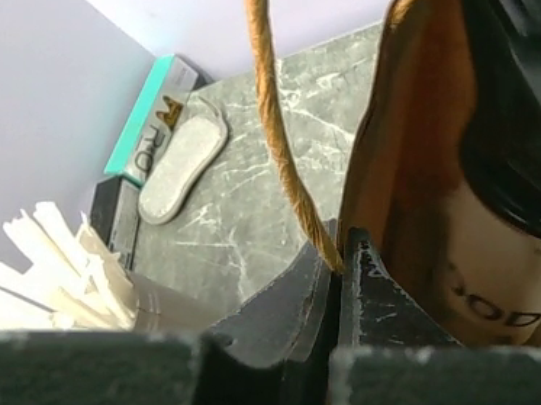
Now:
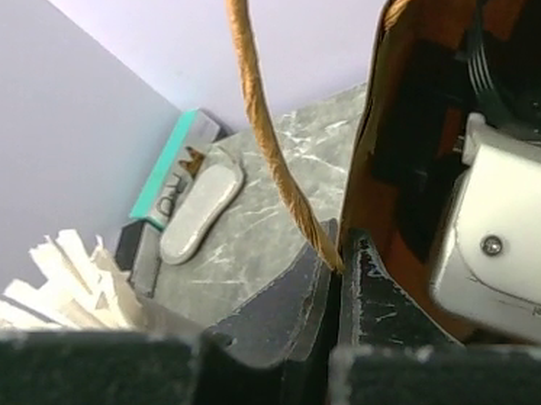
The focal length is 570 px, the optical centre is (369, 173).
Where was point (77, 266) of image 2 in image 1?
[61, 246]
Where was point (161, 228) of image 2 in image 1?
[140, 185]
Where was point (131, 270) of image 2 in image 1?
[109, 231]
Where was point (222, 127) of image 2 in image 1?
[201, 74]
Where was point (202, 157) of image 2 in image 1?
[180, 107]
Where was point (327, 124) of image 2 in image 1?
[318, 75]
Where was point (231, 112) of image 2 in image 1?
[210, 59]
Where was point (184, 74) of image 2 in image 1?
[159, 17]
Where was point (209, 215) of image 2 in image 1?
[192, 172]
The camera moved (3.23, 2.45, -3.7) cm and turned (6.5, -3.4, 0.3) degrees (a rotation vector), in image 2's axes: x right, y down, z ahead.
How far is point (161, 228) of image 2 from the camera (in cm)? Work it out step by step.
In image 1: (140, 185)
Lens distortion: small
With the camera's turn undone = (140, 185) rotated by (-6.5, 3.4, -0.3) degrees = (177, 250)
Parallax in y = 250 - 228 = 22 px
Pixels from centre = 250 - 173 = 77 px
Depth = (focal length · move down - pixels from centre · move ahead) / parallax = (570 · 2.45 - 77 · (-3.7)) / 22 = (1396.5 - (-284.9)) / 22 = 1681.4 / 22 = 76.4 cm
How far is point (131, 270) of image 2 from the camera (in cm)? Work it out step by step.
In image 1: (109, 231)
Lens distortion: small
With the camera's turn undone = (109, 231) rotated by (-6.5, 3.4, -0.3) degrees = (145, 296)
Parallax in y = 296 - 270 = 26 px
Pixels from centre = 296 - 173 = 123 px
Depth = (focal length · move down - pixels from centre · move ahead) / parallax = (570 · 2.45 - 123 · (-3.7)) / 26 = (1396.5 - (-455.1)) / 26 = 1851.6 / 26 = 71.2 cm
